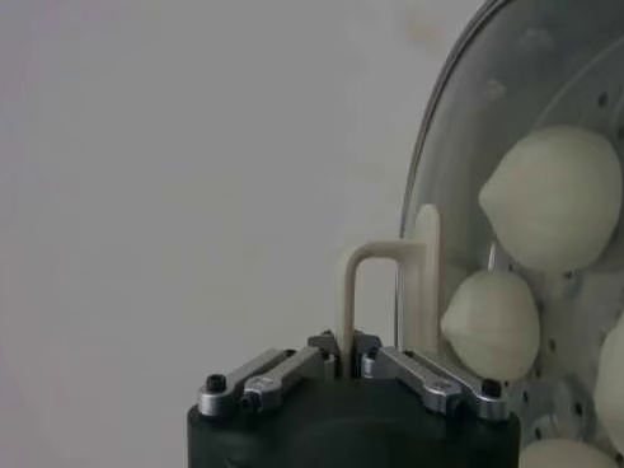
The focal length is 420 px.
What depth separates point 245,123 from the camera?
0.520 meters

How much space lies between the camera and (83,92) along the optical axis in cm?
52.7

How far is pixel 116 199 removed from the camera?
20.39 inches

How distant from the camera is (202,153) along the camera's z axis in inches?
20.49

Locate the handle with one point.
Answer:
(427, 286)

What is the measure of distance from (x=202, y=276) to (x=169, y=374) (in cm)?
12.1

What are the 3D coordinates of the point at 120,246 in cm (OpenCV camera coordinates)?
(-23.2, 1.5, 51.3)

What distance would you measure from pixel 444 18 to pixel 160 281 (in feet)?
1.579

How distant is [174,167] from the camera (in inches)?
20.48

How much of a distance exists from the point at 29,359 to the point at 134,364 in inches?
4.85

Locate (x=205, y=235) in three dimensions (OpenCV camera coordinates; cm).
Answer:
(-12.9, 0.2, 51.3)

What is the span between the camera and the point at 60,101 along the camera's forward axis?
1.727ft

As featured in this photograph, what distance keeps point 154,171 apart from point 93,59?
0.162 m

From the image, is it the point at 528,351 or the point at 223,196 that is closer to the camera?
the point at 528,351

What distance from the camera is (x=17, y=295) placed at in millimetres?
508

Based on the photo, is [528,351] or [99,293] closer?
[528,351]

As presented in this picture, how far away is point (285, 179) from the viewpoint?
517mm

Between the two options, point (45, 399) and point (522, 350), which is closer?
point (522, 350)
